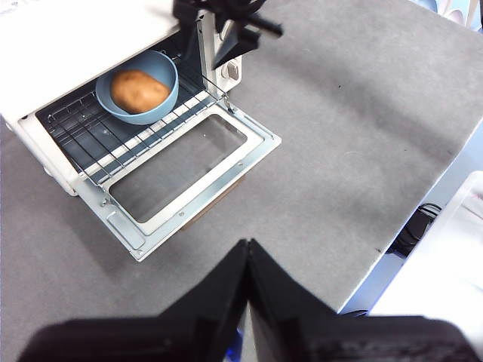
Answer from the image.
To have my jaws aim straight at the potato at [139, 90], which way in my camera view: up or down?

up

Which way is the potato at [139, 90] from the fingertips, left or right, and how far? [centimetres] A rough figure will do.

left: 16 centimeters

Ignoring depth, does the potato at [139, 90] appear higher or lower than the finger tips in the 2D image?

higher

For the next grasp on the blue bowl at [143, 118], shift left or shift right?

left

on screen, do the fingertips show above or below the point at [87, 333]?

above

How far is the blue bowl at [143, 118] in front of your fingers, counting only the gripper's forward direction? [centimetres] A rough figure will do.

41 centimeters

